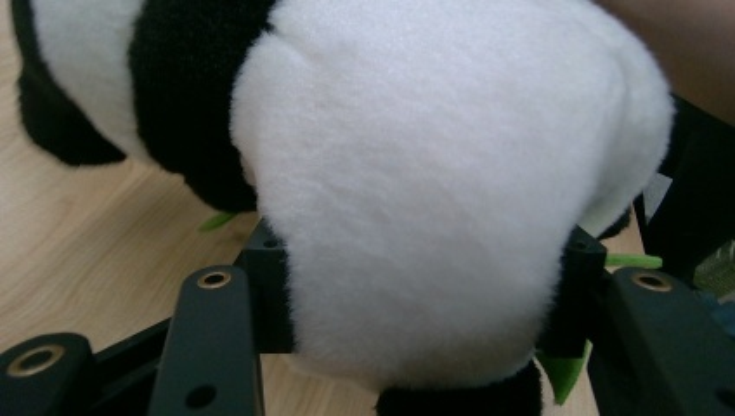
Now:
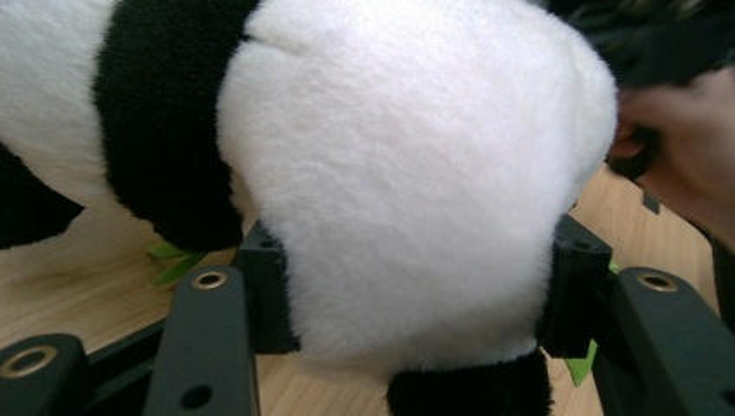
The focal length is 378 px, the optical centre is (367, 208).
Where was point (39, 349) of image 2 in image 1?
on the gripper
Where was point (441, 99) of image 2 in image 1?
moved
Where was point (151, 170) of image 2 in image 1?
moved
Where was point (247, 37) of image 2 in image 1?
moved
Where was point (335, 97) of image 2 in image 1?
moved
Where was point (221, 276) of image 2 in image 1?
on the gripper
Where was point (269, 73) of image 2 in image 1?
moved
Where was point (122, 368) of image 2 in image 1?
on the gripper
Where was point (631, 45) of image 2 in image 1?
out of view
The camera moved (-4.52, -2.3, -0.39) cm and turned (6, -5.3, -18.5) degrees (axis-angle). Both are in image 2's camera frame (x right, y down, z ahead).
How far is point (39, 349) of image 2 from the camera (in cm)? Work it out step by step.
Match in image 1: it moves with the camera, so can't triangulate
Depth by eye ~ 5.8 cm
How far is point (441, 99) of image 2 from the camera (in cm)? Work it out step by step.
Match in image 1: it moved, so can't triangulate
Depth by eye ~ 7.1 cm
